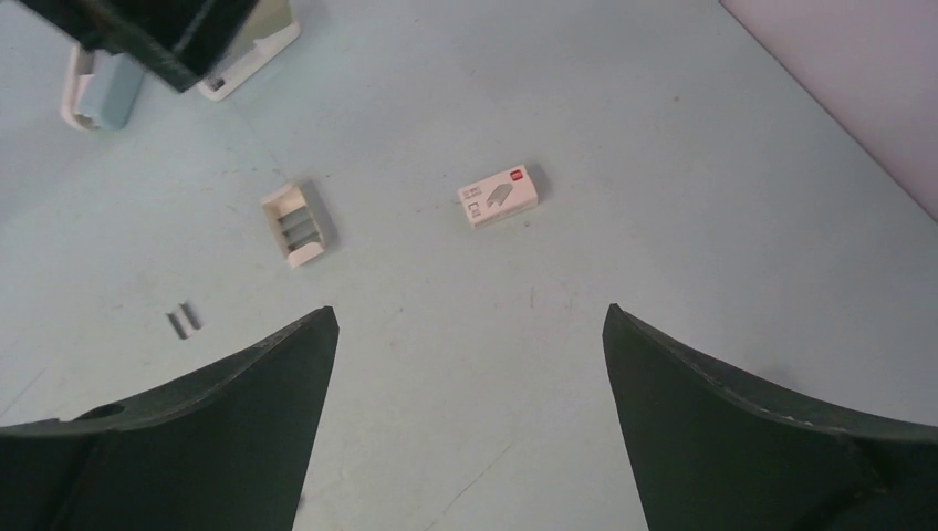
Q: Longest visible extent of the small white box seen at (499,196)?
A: 6 centimeters
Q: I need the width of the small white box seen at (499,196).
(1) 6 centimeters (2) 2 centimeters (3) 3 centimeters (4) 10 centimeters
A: 3
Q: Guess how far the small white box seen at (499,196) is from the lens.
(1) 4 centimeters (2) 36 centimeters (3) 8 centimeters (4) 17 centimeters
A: 2
